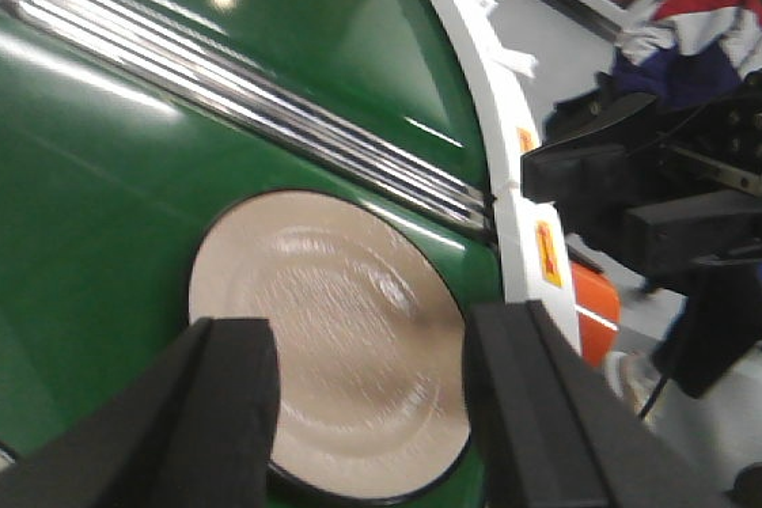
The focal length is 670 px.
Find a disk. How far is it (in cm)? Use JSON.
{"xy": [332, 338], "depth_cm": 46.4}
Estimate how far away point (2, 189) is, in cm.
41.3
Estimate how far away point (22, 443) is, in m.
0.334
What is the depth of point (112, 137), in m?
0.487
